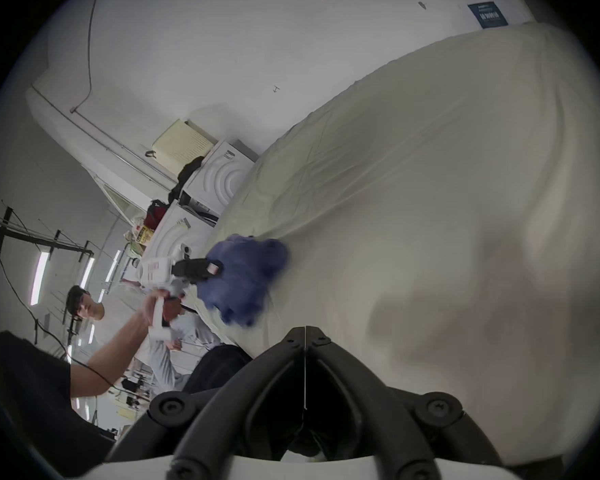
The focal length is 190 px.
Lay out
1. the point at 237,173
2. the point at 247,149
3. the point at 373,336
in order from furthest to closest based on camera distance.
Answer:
the point at 247,149 > the point at 237,173 > the point at 373,336

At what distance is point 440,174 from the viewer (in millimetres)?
163

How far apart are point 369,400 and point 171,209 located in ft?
4.502

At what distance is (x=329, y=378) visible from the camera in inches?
2.49

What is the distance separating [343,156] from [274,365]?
361 mm

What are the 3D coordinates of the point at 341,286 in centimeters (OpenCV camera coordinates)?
(4.4, 4.9, 20.0)

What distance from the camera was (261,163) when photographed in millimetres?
1101

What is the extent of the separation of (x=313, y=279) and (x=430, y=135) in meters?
0.253

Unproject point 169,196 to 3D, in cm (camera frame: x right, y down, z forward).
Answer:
(-107.4, -36.2, 132.9)

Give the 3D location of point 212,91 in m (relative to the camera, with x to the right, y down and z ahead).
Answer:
(-0.657, -1.117, 1.075)

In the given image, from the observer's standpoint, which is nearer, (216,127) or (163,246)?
(163,246)

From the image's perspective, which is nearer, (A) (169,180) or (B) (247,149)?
(B) (247,149)

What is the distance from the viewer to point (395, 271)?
16.0 cm

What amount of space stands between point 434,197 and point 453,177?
33mm

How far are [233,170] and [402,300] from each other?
151.3cm

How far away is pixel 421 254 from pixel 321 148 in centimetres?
40.3

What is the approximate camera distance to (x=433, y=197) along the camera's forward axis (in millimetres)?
161

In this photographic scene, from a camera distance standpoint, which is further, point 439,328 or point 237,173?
point 237,173

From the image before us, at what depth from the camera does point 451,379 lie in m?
0.079

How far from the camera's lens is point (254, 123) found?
4.257ft

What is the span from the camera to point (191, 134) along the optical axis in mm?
1385

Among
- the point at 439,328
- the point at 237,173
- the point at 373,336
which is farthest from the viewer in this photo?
the point at 237,173

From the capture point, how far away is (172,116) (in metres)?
1.371
